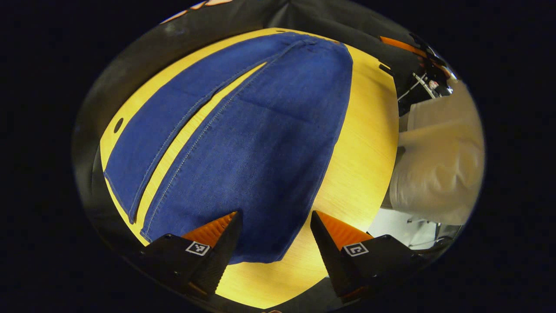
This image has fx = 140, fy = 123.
What's the straight distance from the jeans at x=256, y=143 over to pixel x=192, y=196? 0.115 metres
Determine the distance from pixel x=190, y=217 to pixel x=212, y=195. 0.048 metres
What's the distance to pixel x=336, y=238 from the camera position? 0.084 metres
